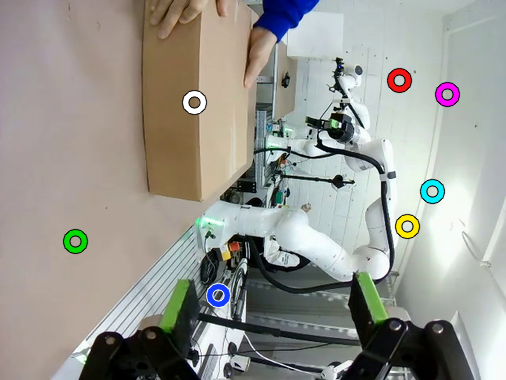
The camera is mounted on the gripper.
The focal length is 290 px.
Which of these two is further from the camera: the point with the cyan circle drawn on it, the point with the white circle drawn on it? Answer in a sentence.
Between the point with the cyan circle drawn on it and the point with the white circle drawn on it, the one lying at greater depth is the point with the cyan circle drawn on it.

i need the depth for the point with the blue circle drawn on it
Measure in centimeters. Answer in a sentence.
In camera coordinates, the point with the blue circle drawn on it has a depth of 111 centimeters.

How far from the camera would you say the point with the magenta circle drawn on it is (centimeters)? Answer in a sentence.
The depth of the point with the magenta circle drawn on it is 244 centimeters.

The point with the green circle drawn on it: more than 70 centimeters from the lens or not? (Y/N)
N.

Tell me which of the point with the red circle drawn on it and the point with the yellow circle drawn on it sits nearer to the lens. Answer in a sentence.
In the depth comparison of the point with the red circle drawn on it and the point with the yellow circle drawn on it, the closer one is the point with the red circle drawn on it.

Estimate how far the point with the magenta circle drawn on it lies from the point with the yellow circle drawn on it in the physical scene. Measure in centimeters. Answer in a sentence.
The distance of the point with the yellow circle drawn on it from the point with the magenta circle drawn on it is about 164 centimeters.

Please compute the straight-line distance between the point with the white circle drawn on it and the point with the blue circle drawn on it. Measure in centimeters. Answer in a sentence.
Taking depth into account, the point with the white circle drawn on it and the point with the blue circle drawn on it are 90 centimeters apart.

